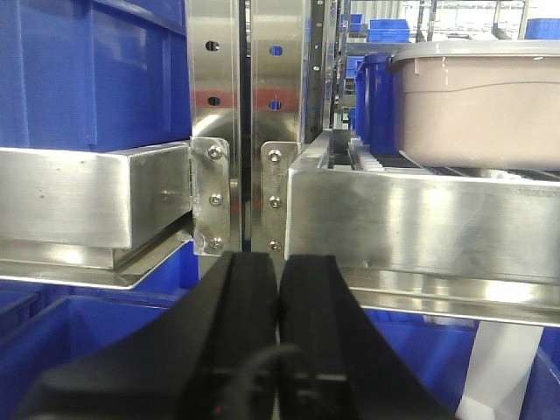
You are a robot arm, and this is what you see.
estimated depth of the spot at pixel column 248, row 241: 46 cm
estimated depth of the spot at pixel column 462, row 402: 84 cm
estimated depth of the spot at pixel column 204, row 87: 41 cm
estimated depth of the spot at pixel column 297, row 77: 40 cm
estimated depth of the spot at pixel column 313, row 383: 7 cm
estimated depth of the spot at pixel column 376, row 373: 7 cm
